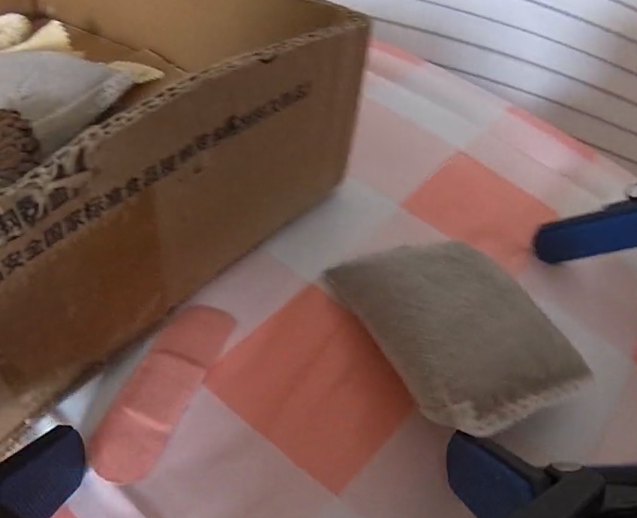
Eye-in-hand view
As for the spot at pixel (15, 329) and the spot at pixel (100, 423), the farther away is the spot at pixel (100, 423).
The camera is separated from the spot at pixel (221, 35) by 222 mm.
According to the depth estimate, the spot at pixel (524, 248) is 217 mm from the camera.
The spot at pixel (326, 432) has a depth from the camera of 156 mm.
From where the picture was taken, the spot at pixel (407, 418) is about 161 mm away.
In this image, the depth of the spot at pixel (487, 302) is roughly 165 mm.
